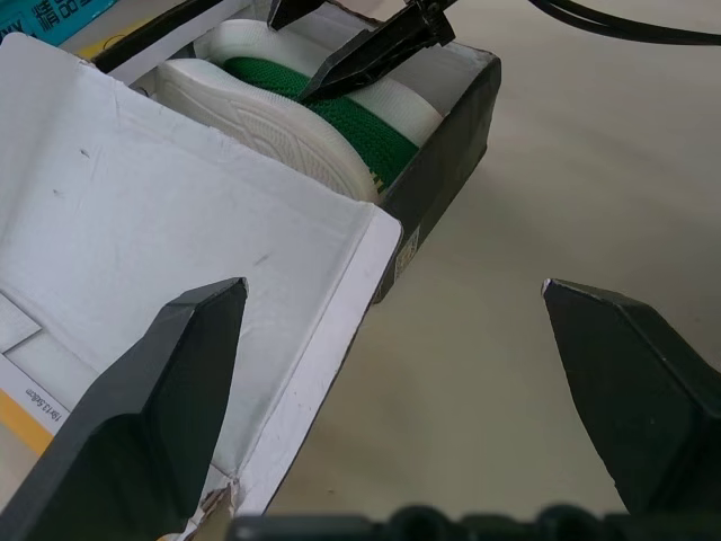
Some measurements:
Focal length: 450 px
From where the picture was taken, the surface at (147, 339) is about 69 millimetres away.
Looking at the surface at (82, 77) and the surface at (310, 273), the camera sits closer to the surface at (310, 273).
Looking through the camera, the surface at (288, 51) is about 222 millimetres away.
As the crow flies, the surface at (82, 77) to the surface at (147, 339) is 160 millimetres.
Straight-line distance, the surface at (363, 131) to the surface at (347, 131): 7 millimetres.
